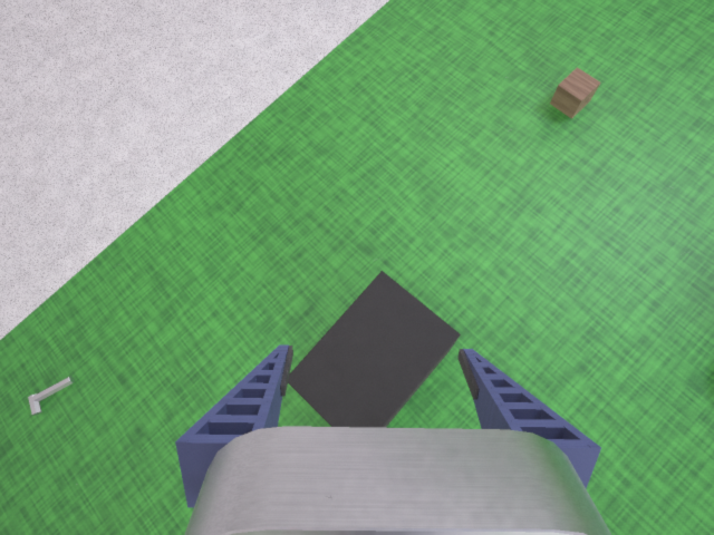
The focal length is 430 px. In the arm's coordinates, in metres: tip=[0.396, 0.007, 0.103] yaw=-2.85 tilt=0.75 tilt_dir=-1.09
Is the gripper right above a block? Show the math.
Block: at (575, 93)
Spot straight below the gripper: (385, 362)
Offset right in the picture ≈ 0.153 m
Offset up in the picture ≈ 0.224 m
Picture right, in the arm's axes = (cos(yaw), sin(yaw)) = (cos(-2.85), sin(-2.85)) = (-0.958, -0.287)
Picture up, in the arm's axes = (-sin(yaw), cos(yaw)) = (0.287, -0.958)
Move = offset right * picture right + offset up * picture up = 0.153 * (-0.958, -0.287) + 0.224 * (0.287, -0.958) = (-0.082, -0.259) m
New position = tip + move = (0.396, 0.007) + (-0.082, -0.259) = (0.314, -0.252) m
Length of the move = sqrt((-0.082)^2 + (-0.259)^2) = 0.272 m
Lined up (within 0.02 m)? 0.272 >= 0.02, so no
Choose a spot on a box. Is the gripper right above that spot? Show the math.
Box: at (373, 357)
Spot straight below the gripper: (385, 362)
Offset right in the picture ≈ -0.006 m
Offset up in the picture ≈ 0.003 m
Picture right, in the arm's axes = (cos(yaw), sin(yaw)) = (cos(-2.85), sin(-2.85)) = (-0.958, -0.287)
Picture up, in the arm's axes = (-sin(yaw), cos(yaw)) = (0.287, -0.958)
Move = offset right * picture right + offset up * picture up = -0.006 * (-0.958, -0.287) + 0.003 * (0.287, -0.958) = (0.007, -0.001) m
New position = tip + move = (0.396, 0.007) + (0.007, -0.001) = (0.403, 0.006) m
Length of the move = sqrt(0.007^2 + (-0.001)^2) = 0.007 m
Lined up (within 0.02 m)? 0.007 < 0.02, so yes
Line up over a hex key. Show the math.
Hex key: at (46, 394)
Spot straight below the gripper: (385, 362)
Offset right in the picture ≈ -0.287 m
Offset up in the picture ≈ -0.020 m
Picture right, in the arm's axes = (cos(yaw), sin(yaw)) = (cos(-2.85), sin(-2.85)) = (-0.958, -0.287)
Picture up, in the arm's axes = (-sin(yaw), cos(yaw)) = (0.287, -0.958)
Move = offset right * picture right + offset up * picture up = -0.287 * (-0.958, -0.287) + (-0.020) * (0.287, -0.958) = (0.269, 0.102) m
New position = tip + move = (0.396, 0.007) + (0.269, 0.102) = (0.665, 0.109) m
Length of the move = sqrt(0.269^2 + 0.102^2) = 0.288 m
Already lined up (within 0.02 m)? 0.288 >= 0.02, so no
